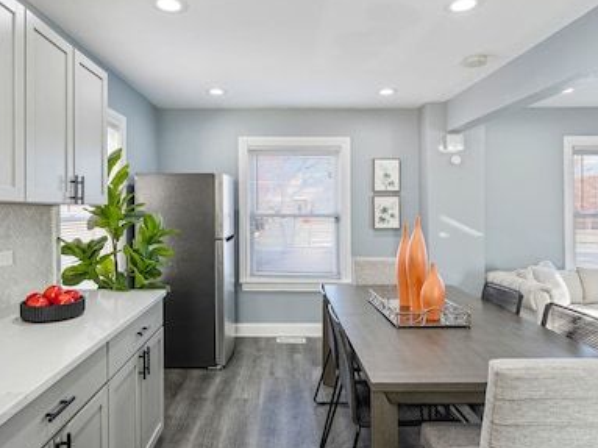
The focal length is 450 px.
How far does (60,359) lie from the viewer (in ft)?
5.06

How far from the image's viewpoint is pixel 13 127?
1838mm

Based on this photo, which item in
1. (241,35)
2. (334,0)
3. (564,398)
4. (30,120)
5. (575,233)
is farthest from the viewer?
(575,233)

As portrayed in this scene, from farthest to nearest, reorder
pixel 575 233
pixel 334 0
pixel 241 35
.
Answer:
pixel 575 233 > pixel 241 35 > pixel 334 0

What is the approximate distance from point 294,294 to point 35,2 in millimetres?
3503

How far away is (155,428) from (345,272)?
9.22 ft

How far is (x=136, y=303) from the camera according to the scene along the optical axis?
8.06 ft

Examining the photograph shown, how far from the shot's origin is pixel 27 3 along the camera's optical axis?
2.46 metres

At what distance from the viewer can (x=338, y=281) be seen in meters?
4.99

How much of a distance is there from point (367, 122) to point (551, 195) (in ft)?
7.31

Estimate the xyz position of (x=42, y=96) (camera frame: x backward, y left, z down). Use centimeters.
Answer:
(-208, 114, -58)

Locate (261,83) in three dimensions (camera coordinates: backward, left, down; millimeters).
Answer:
(-3939, 316, -1232)

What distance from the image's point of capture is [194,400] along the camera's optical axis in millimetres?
3422

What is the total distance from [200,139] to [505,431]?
4.35m

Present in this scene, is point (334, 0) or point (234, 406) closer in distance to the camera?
point (334, 0)

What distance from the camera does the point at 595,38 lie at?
2.35 metres

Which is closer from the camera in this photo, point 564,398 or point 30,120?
point 564,398

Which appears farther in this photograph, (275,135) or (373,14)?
(275,135)

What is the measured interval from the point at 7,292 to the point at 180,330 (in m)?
1.85

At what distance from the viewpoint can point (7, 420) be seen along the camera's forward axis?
47.4 inches

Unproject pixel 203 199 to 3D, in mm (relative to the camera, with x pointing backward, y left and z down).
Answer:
(-4060, 832, -228)

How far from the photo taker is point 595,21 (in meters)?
2.34

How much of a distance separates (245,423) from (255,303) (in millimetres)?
2063
